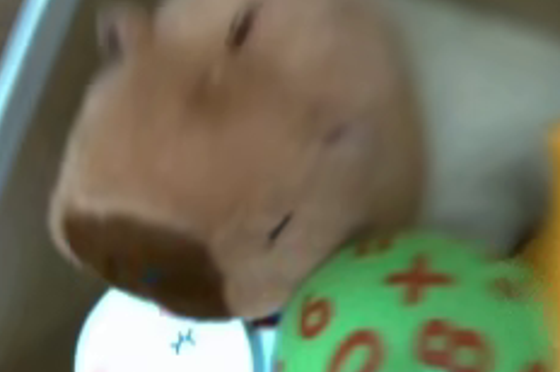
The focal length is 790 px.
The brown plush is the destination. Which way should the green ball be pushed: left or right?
Left.

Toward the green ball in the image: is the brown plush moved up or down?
Down.

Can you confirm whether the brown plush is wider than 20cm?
Nope.

